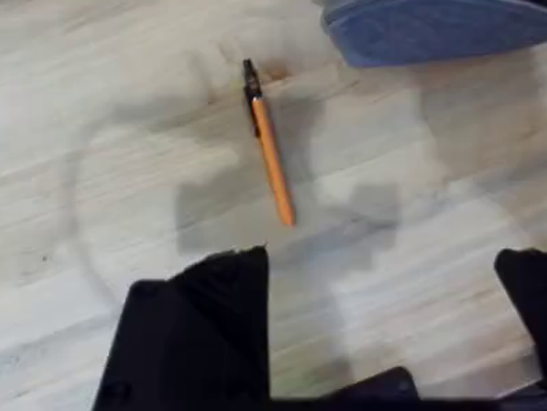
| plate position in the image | Not in the image. |
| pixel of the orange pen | (270,144) |
